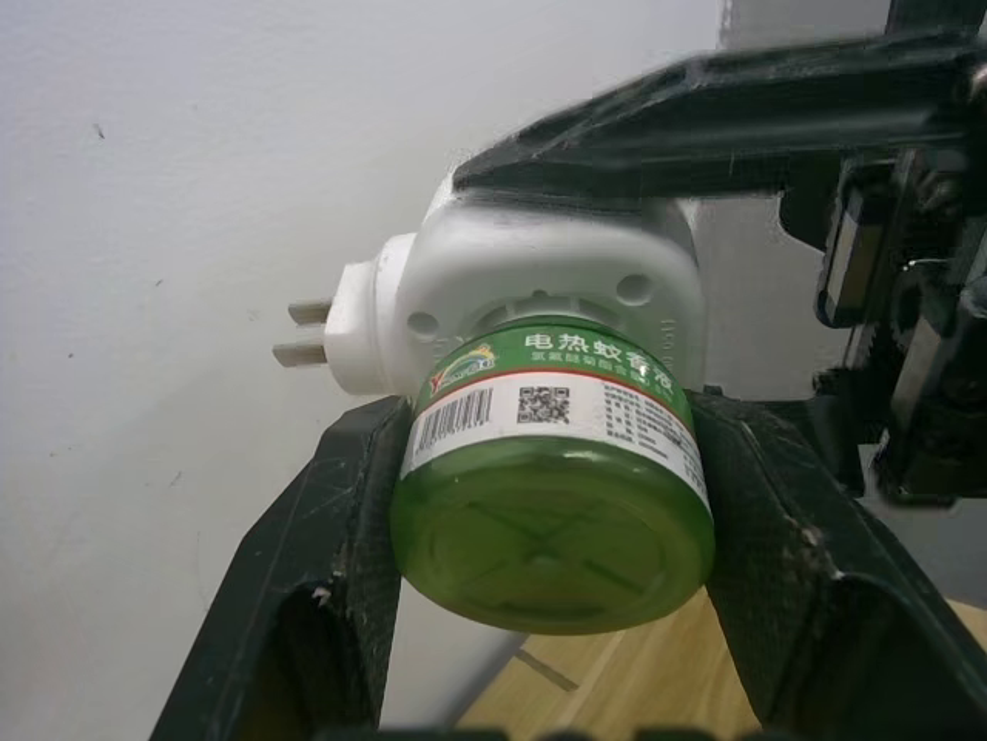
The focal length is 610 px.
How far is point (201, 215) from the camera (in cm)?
21.7
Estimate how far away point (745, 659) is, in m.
0.072
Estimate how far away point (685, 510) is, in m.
0.070
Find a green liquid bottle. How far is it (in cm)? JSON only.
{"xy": [554, 497], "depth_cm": 6.8}
